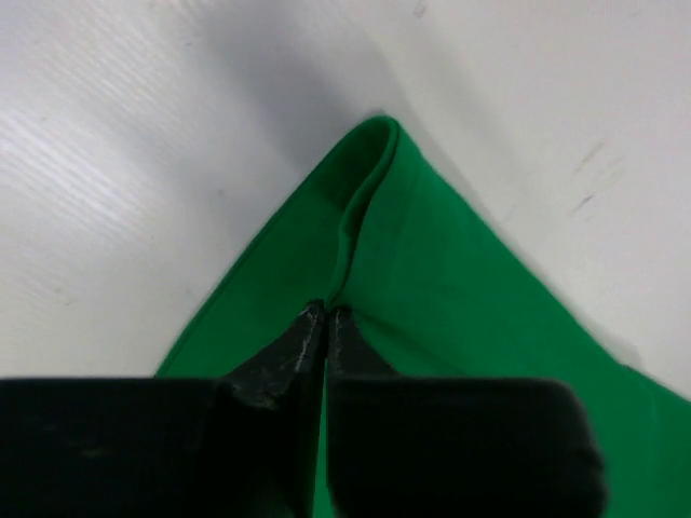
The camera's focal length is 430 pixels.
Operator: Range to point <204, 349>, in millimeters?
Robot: 227 millimeters
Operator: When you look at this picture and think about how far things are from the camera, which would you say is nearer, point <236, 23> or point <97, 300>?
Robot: Point <236, 23>
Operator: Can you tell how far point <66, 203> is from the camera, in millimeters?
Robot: 182 millimeters
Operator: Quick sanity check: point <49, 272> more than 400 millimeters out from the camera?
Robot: No
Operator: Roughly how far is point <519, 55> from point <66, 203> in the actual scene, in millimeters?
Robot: 212 millimeters
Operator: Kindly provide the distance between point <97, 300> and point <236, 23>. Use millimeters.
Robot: 144 millimeters
